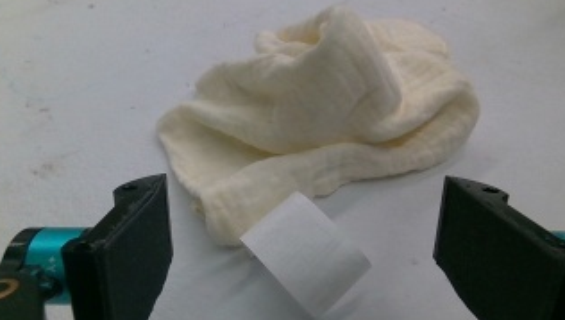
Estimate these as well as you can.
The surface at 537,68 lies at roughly twenty-seven centimetres from the camera.
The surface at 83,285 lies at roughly seven centimetres from the camera.
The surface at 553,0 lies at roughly thirty-five centimetres from the camera.
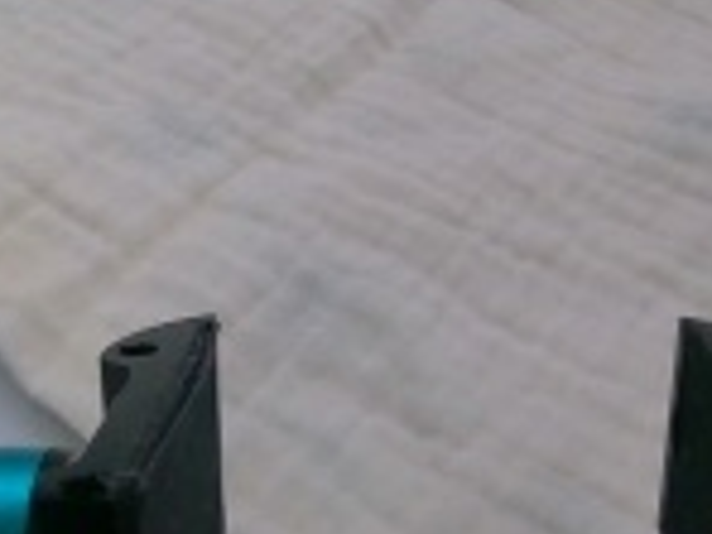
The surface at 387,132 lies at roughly twenty centimetres from the camera.
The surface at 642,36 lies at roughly twenty-three centimetres from the camera.
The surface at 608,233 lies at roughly nineteen centimetres from the camera.
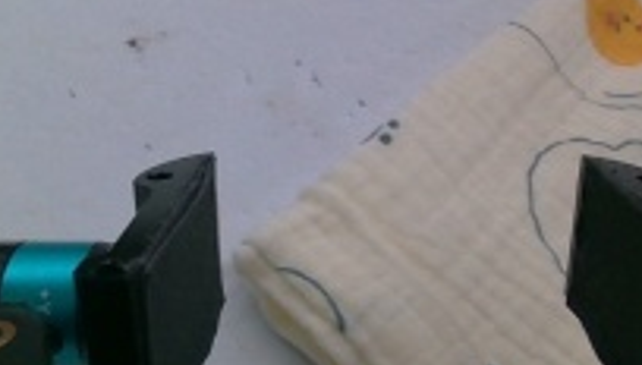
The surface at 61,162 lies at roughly nineteen centimetres from the camera.
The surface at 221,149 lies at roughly nineteen centimetres from the camera.
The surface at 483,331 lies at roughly sixteen centimetres from the camera.
